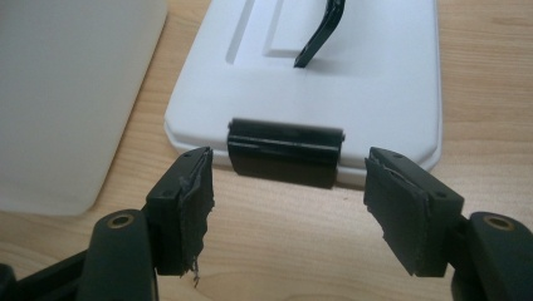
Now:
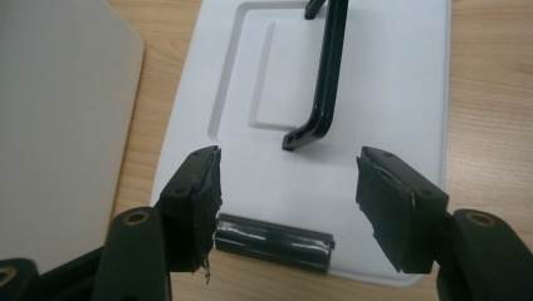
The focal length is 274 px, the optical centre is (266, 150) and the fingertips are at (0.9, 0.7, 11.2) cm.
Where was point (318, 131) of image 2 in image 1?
[328, 25]
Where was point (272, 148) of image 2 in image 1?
[284, 68]
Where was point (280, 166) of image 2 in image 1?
[292, 80]
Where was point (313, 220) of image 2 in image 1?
[324, 121]
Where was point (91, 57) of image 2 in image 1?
out of view
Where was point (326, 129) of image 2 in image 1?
[335, 23]
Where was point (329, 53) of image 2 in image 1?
out of view
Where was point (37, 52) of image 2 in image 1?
out of view
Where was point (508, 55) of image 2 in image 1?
[485, 12]
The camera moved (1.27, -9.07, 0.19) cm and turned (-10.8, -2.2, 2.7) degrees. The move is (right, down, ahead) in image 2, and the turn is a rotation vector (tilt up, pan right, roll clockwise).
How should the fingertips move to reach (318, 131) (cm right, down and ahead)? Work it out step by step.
Same point in image 1: (328, 25)
Lens distortion: small
Without the rotation = (328, 25) rotated by (10.8, 2.2, -2.7) degrees = (339, -49)
Parallax in y = -49 - 131 = -180 px
Pixels from centre = -49 - 150 = -199 px
Depth = (focal length × move down - pixels from centre × move ahead) / parallax = (274 × (-9.07) - (-199) × 0.19) / (-180) = (-2485.18 - (-37.81)) / (-180) = -2447.37 / (-180) = 13.6 cm
Right of the camera = (x - centre x) × depth / focal length = (318 - 266) × 13.6 / 274 = 2.6 cm
Down from the camera = (y - centre y) × depth / focal length = (131 - 150) × 13.6 / 274 = -0.9 cm
From the fingertips = (right, down, depth) - fingertips = (2.6, -0.9, 13.6) - (0.9, 0.7, 11.2) = (1.7, -1.6, 2.4) cm
Between the fingers? no
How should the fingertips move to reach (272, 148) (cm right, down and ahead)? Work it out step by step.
Same point in image 1: (284, 68)
Lens distortion: small
Without the rotation = (284, 68) rotated by (10.8, 2.2, -2.7) degrees = (291, 6)
Parallax in y = 6 - 148 = -142 px
Pixels from centre = 6 - 150 = -144 px
Depth = (focal length × move down - pixels from centre × move ahead) / parallax = (274 × (-9.07) - (-144) × 0.19) / (-142) = (-2485.18 - (-27.36)) / (-142) = -2457.82 / (-142) = 17.3 cm
Right of the camera = (x - centre x) × depth / focal length = (272 - 266) × 17.3 / 274 = 0.4 cm
Down from the camera = (y - centre y) × depth / focal length = (148 - 150) × 17.3 / 274 = -0.1 cm
From the fingertips = (right, down, depth) - fingertips = (0.4, -0.1, 17.3) - (0.9, 0.7, 11.2) = (-0.5, -0.8, 6.1) cm
Between the fingers? no
